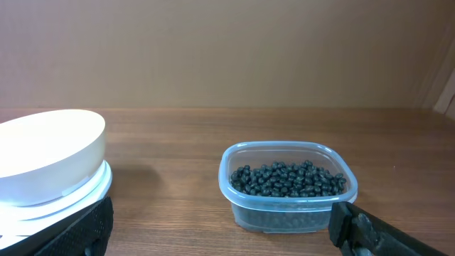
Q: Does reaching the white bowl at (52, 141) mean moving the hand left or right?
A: Left
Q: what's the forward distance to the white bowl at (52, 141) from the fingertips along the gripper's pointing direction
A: 25.2 cm
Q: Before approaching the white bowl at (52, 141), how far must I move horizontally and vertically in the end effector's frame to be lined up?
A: Left by 27.9 cm, down by 10.1 cm
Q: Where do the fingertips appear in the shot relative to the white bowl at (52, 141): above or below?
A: Below
